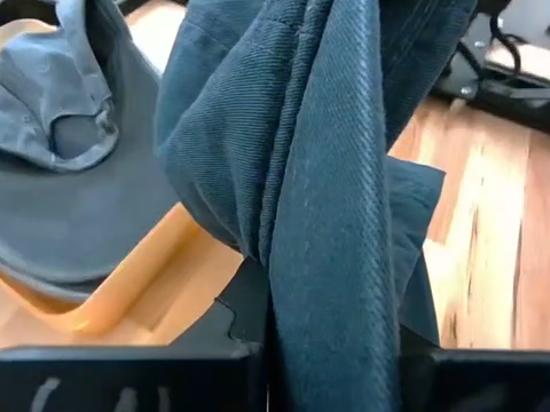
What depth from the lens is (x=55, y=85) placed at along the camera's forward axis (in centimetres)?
28.5

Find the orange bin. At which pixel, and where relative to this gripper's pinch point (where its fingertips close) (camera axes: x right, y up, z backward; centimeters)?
[136,278], offset (-9.4, -2.8, -12.9)

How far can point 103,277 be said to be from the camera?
242 mm

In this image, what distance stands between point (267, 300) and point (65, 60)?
0.294 m

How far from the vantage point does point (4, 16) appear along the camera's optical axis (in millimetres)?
386

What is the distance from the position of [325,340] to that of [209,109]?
0.214 ft

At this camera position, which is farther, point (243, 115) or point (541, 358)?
point (243, 115)

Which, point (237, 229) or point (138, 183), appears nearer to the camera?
point (237, 229)

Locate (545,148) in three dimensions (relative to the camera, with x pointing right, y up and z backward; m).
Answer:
(0.299, 0.064, -0.427)

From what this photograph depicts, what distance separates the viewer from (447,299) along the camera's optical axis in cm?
29.8

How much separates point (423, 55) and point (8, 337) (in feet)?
0.947

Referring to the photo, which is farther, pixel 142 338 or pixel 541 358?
pixel 142 338

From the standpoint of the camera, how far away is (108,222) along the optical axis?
10.23 inches

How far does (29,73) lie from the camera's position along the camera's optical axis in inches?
11.67

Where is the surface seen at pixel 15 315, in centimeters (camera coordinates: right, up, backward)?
(-18.2, -7.7, -24.6)

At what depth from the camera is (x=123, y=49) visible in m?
0.286

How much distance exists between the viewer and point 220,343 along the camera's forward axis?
0.057m

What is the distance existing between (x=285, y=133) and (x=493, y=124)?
17.41 inches
